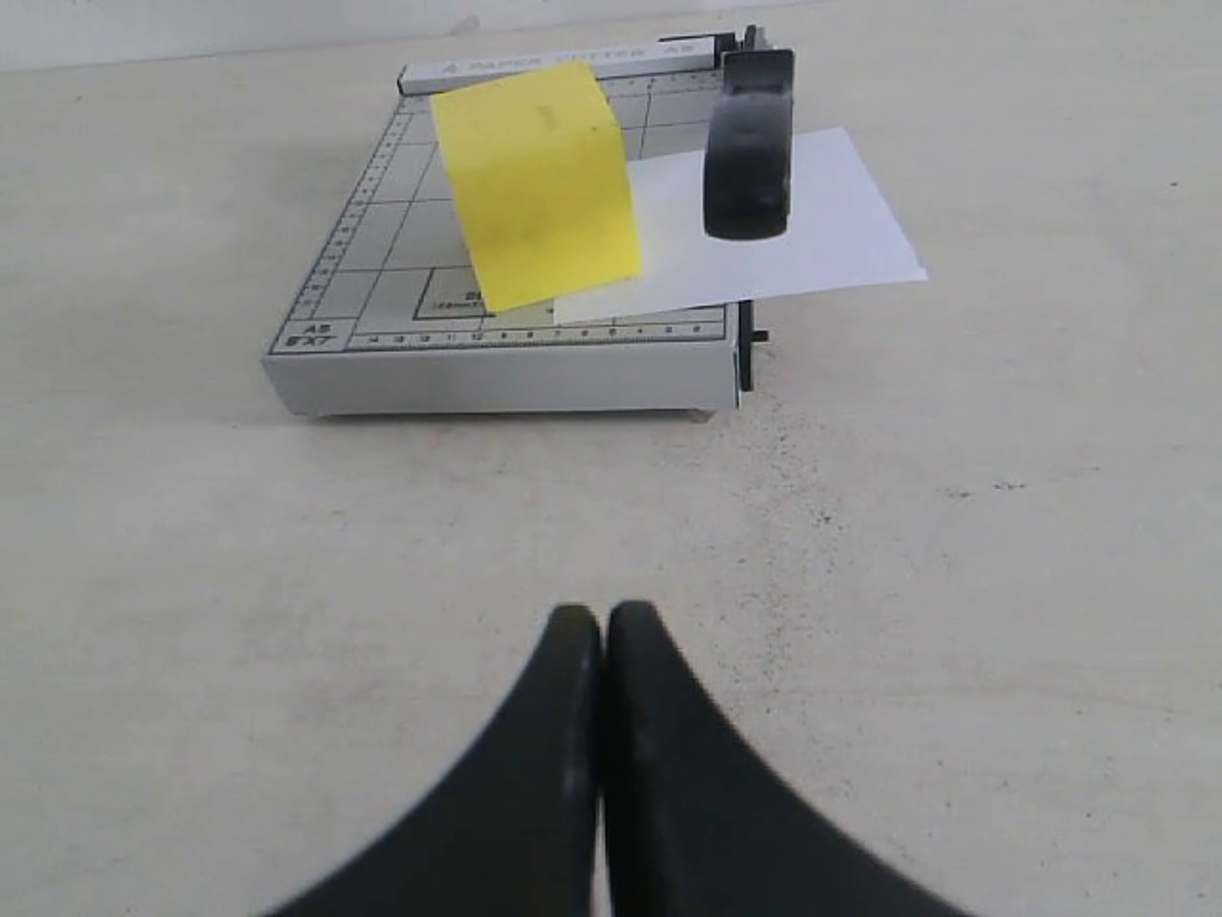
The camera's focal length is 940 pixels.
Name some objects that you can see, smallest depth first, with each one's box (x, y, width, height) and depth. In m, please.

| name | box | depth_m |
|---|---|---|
| yellow cube | [432, 63, 210, 248] | 0.313 |
| white paper sheet | [554, 128, 372, 197] | 0.352 |

